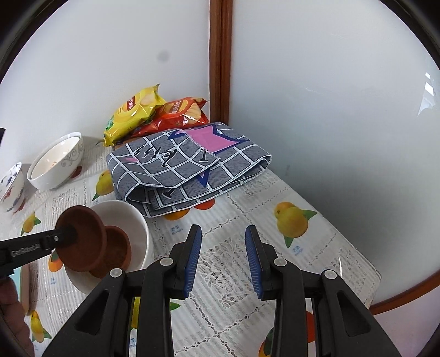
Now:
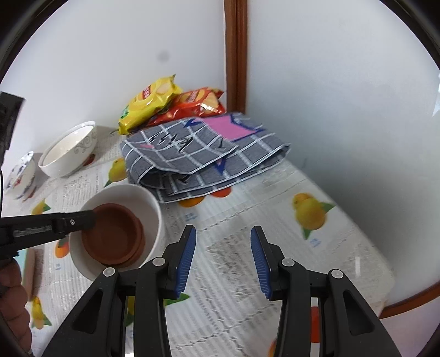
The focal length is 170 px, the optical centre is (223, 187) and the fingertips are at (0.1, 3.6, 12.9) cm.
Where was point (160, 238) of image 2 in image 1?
[149, 251]
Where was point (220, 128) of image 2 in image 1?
[203, 140]
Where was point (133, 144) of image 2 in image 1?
[119, 158]
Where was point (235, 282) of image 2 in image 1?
[222, 291]
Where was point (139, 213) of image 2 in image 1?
[126, 228]
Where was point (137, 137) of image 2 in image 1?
[122, 150]
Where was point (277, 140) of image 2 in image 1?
[258, 151]
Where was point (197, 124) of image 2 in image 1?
[180, 136]
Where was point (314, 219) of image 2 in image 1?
[296, 227]
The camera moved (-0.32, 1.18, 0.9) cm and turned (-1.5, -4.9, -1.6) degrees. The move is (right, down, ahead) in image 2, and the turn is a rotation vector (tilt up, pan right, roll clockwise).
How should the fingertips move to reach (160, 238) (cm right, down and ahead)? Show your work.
Match in image 1: (149, 251)
Lens distortion: too large to triangulate
Depth by eye ≈ 14.4 cm
Right of the camera ≈ -5.8 cm
Down from the camera ≈ 4.7 cm
Offset = (right, down, depth) − fingertips = (-5.8, 4.7, 14.4) − (0.1, 3.6, 12.9) = (-5.9, 1.1, 1.5) cm
Between the fingers? no
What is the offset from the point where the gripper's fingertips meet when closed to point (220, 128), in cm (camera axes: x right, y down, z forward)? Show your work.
Match in image 1: (203, 140)
Lens distortion: small
With the camera's turn undone = (203, 140) rotated by (1.5, 4.9, 1.6) degrees = (219, 135)
Disparity in y = 135 − 128 = 7 px, too small to triangulate
Depth by eye ≈ 30.6 cm
Right of the camera ≈ -0.4 cm
Down from the camera ≈ -11.1 cm
Offset = (right, down, depth) − fingertips = (-0.4, -11.1, 30.6) − (0.1, 3.6, 12.9) = (-0.5, -14.7, 17.7) cm
Between the fingers? no
